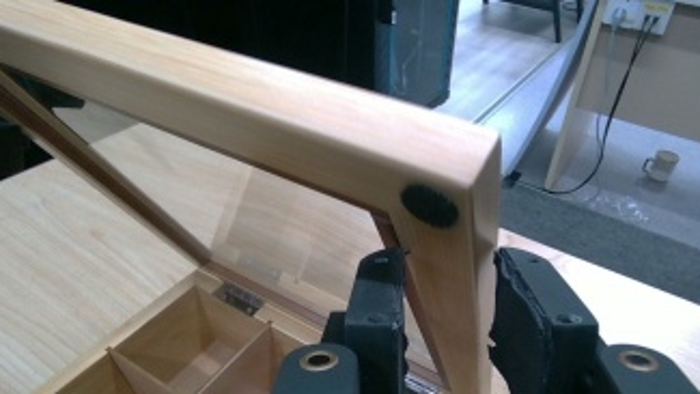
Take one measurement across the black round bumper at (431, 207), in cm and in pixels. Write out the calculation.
Actual span: about 1.2 cm
Edges: (401, 192), (455, 219)
Span in pixels = sqrt((455 - 401)^2 + (219 - 192)^2) = 60 px
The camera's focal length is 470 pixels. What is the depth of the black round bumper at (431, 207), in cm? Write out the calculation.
Depth = focal length * actual span / span in pixels = 470 * 1.2 / 60 = 9.4 cm
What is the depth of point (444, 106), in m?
2.19
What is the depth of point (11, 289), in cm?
41.4
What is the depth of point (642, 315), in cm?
43.5
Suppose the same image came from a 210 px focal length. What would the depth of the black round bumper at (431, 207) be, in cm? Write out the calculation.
Depth = focal length * actual span / span in pixels = 210 * 1.2 / 60 = 4.2 cm
